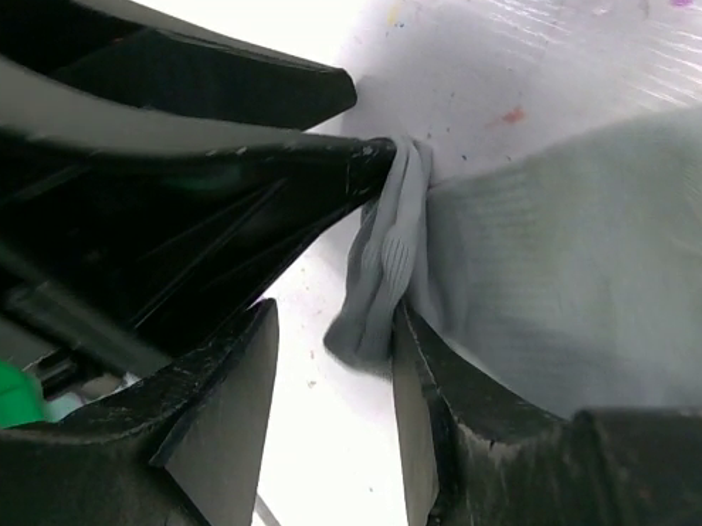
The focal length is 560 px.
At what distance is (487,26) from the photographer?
0.13m

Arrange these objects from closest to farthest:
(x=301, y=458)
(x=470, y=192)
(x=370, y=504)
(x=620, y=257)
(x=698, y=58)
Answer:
1. (x=698, y=58)
2. (x=620, y=257)
3. (x=470, y=192)
4. (x=370, y=504)
5. (x=301, y=458)

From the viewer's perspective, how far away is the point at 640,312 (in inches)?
4.83

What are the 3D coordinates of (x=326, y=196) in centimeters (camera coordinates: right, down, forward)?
(-0.6, -1.7, 14.1)

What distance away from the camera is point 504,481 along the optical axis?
0.05 metres

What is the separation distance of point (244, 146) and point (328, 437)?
157 mm

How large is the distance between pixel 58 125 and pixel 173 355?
0.07 meters

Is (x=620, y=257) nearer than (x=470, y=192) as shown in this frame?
Yes

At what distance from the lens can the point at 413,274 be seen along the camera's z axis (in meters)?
0.15

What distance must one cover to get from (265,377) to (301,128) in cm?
7.9

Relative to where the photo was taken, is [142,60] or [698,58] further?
[142,60]

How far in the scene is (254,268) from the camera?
0.14 meters

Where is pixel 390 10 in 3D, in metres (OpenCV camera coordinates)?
(0.011, -0.070, 0.152)

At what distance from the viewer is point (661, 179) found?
0.367ft

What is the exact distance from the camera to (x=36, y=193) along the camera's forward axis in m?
0.10

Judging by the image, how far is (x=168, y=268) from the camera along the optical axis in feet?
0.41

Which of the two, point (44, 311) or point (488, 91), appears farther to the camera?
point (488, 91)

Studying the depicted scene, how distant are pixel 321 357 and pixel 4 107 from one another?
0.531 feet

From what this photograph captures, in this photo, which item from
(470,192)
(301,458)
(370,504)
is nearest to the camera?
(470,192)

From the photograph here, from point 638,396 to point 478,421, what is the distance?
0.246ft

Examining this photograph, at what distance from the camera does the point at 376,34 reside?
0.520 feet

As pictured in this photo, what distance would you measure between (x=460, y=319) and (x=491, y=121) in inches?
2.18

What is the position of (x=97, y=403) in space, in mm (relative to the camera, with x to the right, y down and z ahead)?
(-38, 21, 83)
